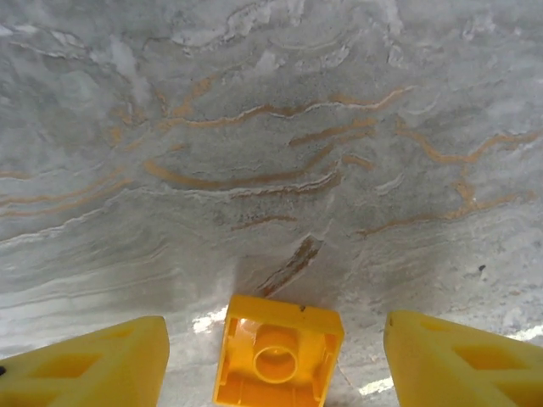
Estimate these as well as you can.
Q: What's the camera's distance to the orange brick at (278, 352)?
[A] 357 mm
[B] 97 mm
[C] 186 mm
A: B
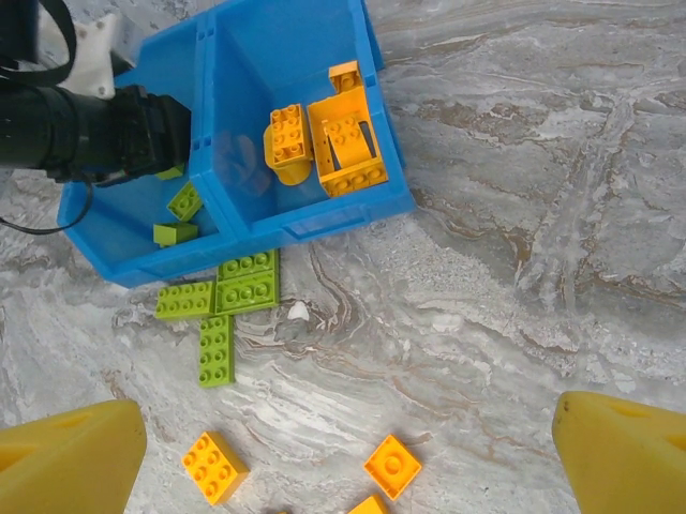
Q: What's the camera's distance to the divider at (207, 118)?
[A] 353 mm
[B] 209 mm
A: A
